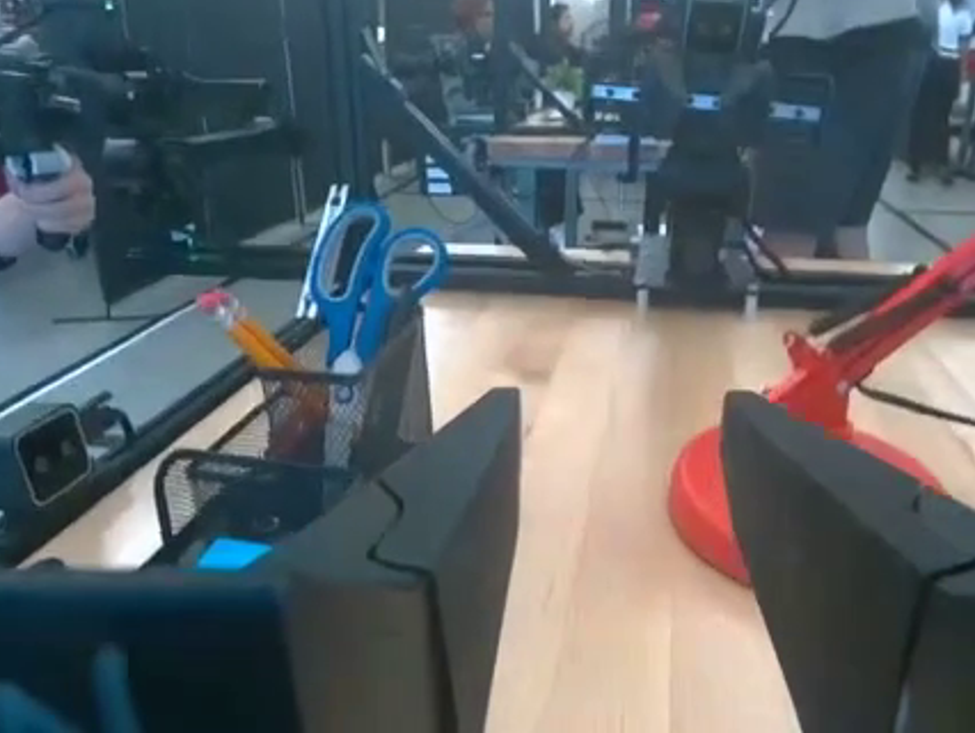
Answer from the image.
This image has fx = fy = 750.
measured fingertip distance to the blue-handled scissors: 34.0 centimeters
